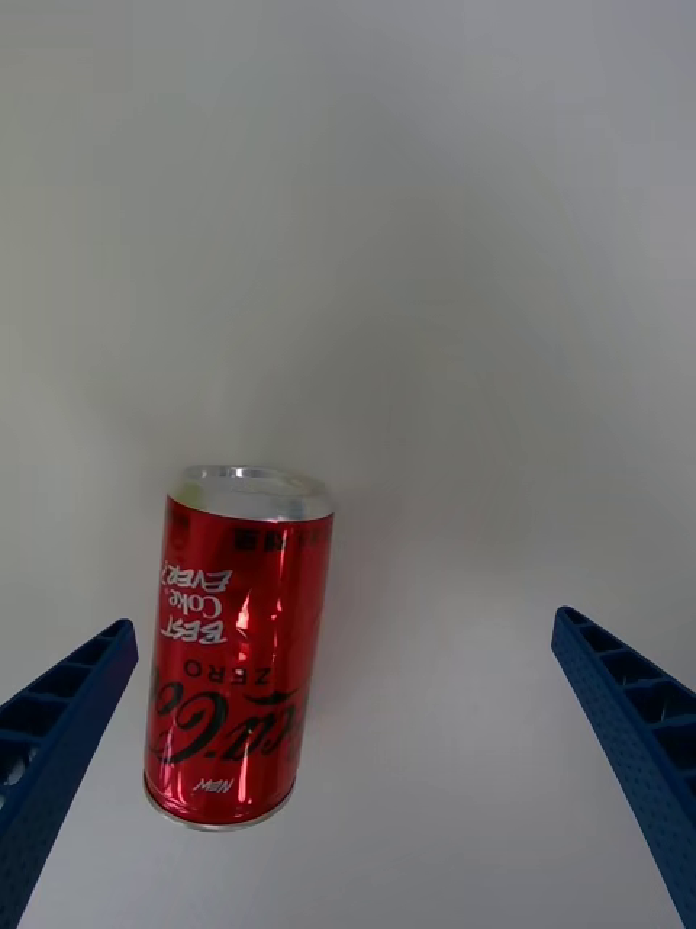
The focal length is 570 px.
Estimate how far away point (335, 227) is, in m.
0.19
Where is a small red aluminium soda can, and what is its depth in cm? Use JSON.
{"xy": [234, 652], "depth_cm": 16.2}
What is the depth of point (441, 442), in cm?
19.2
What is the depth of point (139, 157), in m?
0.20
